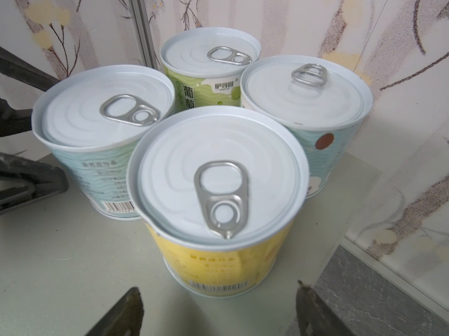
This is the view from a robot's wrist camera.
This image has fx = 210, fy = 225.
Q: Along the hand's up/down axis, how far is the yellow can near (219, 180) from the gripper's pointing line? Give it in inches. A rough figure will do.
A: Approximately 2 in up.
